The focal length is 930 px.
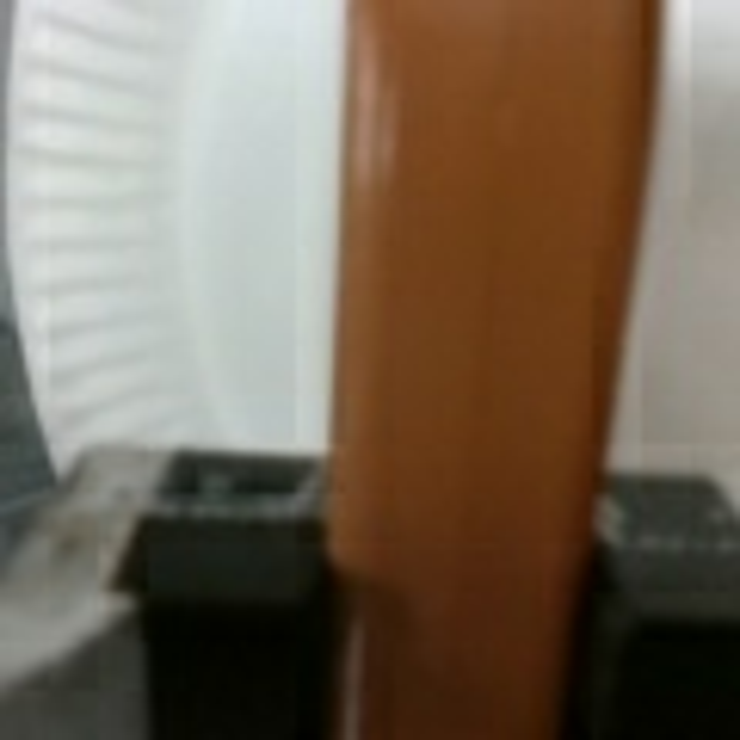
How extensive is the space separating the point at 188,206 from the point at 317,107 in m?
0.036

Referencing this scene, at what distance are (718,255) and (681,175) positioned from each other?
1.4cm

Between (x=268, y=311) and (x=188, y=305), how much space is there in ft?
0.067

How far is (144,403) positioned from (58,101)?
63 millimetres

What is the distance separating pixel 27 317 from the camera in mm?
199

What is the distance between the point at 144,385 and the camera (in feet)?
0.635

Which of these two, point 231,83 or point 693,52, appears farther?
point 231,83

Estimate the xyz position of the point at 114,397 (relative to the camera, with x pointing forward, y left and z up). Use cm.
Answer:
(19.5, 5.9, 0.0)

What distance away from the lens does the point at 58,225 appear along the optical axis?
19.5 cm

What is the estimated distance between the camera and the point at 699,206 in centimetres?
14.8

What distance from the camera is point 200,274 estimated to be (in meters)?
0.191

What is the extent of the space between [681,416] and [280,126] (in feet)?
0.296

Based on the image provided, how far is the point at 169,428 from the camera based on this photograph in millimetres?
192

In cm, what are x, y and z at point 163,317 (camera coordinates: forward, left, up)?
(19.3, 4.9, 1.7)

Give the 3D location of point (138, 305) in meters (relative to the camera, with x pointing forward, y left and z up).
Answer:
(0.193, 0.054, 0.019)

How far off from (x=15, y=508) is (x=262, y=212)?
0.094m

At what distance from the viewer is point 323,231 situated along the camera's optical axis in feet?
0.571

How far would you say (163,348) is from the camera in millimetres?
193

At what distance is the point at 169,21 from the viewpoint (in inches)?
7.08

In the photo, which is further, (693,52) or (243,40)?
(243,40)

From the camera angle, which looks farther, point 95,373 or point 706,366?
point 95,373
